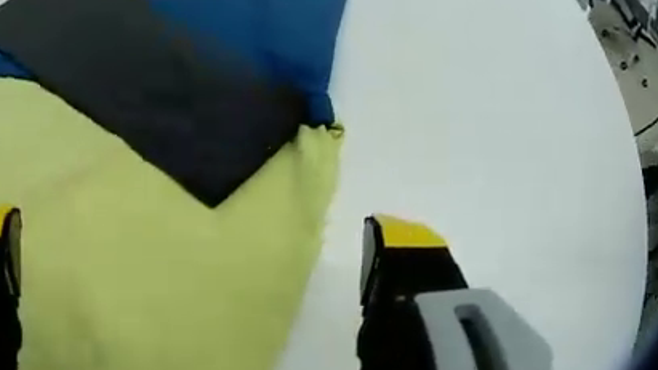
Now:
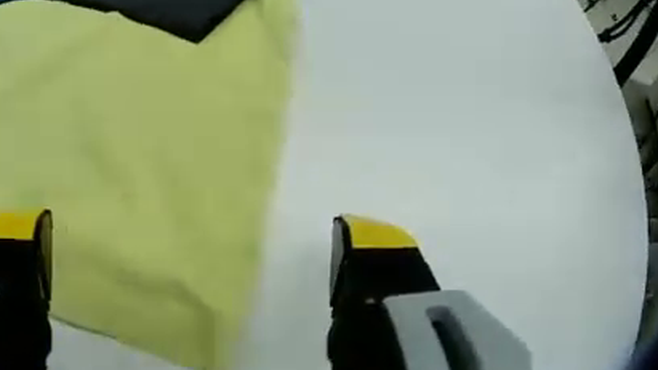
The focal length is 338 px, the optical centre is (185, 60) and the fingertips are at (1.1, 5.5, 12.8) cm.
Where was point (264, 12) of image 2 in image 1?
[303, 172]
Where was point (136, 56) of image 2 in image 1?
[138, 215]
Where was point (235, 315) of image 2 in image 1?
out of view
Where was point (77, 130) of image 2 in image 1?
[64, 292]
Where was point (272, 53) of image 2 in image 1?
[303, 232]
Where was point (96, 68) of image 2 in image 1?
[90, 217]
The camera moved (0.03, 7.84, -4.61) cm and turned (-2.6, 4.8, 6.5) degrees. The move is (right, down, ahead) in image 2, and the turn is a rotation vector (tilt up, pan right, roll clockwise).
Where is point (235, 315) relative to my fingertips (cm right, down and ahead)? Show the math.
In image 1: out of view, so can't triangulate
Estimated depth ≈ 10.5 cm
Right of the camera ≈ 2.0 cm
Down from the camera ≈ 10.1 cm
From the fingertips = (right, down, depth) − fingertips = (2.0, 10.1, 10.5) − (1.1, 5.5, 12.8) = (0.9, 4.6, -2.3) cm
Between the fingers? no
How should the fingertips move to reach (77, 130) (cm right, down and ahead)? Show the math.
In image 1: (64, 292)
Lens distortion: too large to triangulate
Estimated depth ≈ 17.9 cm
Right of the camera ≈ -6.0 cm
Down from the camera ≈ 3.9 cm
From the fingertips = (right, down, depth) − fingertips = (-6.0, 3.9, 17.9) − (1.1, 5.5, 12.8) = (-7.1, -1.6, 5.1) cm
Between the fingers? no
